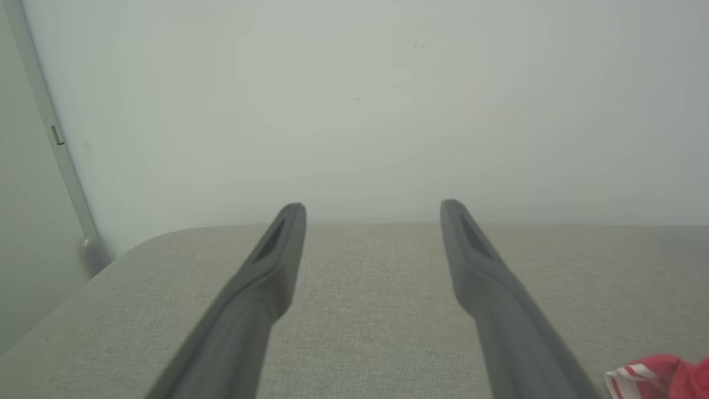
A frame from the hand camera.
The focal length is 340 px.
the spot at pixel (473, 200) distance to camera	66.1 cm.
the spot at pixel (16, 354) z-depth	32.9 cm.
camera distance difference the spot at pixel (522, 22) vs the spot at pixel (631, 395)	31.6 cm.
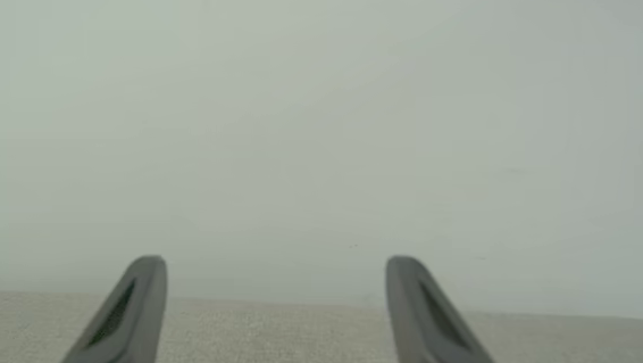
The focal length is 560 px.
the spot at pixel (330, 36) distance to camera	56.5 cm.
the spot at pixel (120, 229) z-depth	63.6 cm.
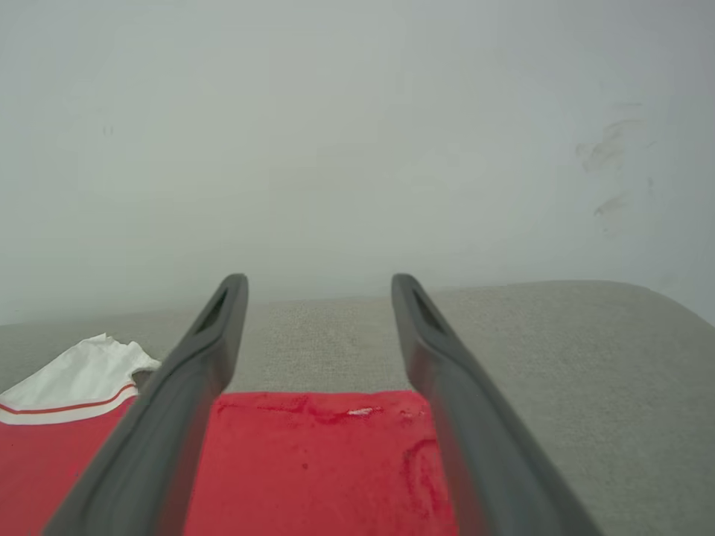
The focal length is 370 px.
the spot at pixel (531, 352) distance to camera	34.6 cm.
the garment at pixel (316, 461) z-depth	25.3 cm.
